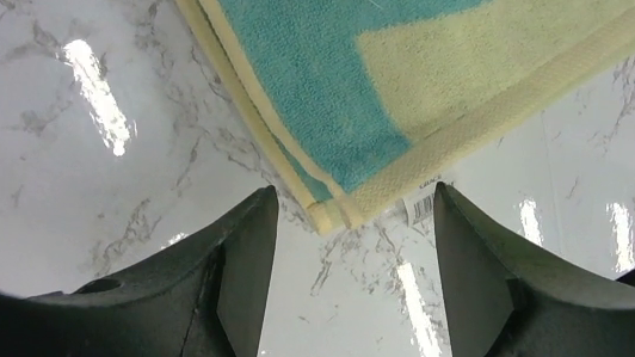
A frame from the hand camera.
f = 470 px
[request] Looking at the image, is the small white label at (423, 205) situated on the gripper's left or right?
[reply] right
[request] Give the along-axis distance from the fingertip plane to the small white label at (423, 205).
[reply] ~4.0 centimetres
